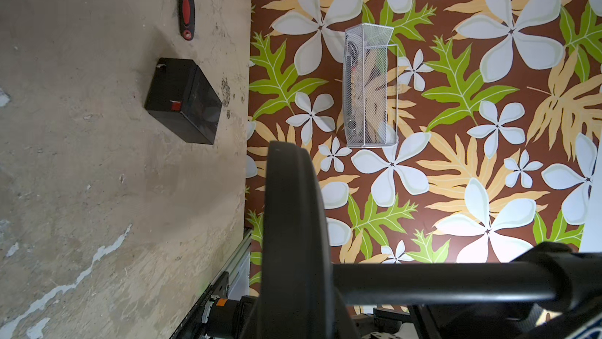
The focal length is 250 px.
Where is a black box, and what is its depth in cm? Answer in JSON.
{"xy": [183, 102], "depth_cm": 29.4}
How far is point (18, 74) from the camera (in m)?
0.172
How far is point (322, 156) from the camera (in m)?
0.740
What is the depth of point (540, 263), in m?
0.124
